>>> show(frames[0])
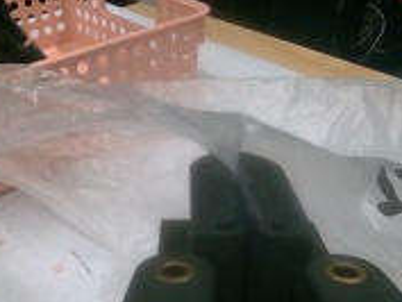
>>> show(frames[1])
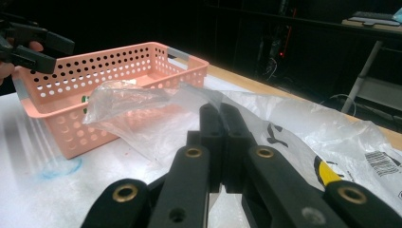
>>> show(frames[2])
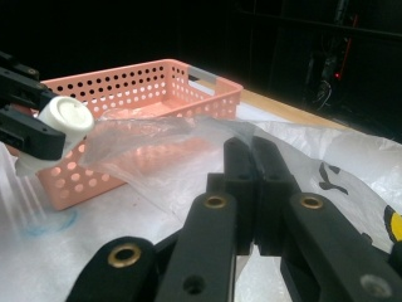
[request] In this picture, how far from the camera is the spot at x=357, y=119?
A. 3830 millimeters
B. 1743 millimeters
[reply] B
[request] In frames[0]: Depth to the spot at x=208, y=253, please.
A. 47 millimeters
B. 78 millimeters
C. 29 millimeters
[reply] B
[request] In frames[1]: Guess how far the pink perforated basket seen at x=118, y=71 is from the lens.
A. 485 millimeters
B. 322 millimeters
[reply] A
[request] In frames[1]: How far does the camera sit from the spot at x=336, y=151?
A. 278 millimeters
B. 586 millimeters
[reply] A
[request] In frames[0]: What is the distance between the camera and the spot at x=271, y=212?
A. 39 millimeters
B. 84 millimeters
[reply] B
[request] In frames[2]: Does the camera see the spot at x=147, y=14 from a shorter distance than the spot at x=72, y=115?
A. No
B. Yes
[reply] A
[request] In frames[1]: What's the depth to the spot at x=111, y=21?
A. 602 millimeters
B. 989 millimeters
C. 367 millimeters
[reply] B
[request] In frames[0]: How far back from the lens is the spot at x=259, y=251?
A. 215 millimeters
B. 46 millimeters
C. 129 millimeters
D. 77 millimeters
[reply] D
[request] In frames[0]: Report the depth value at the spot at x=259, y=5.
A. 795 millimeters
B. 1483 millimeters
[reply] B
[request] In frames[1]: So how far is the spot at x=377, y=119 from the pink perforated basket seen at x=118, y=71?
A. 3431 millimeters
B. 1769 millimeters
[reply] B
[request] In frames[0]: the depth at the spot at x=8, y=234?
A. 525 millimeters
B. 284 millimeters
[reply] B
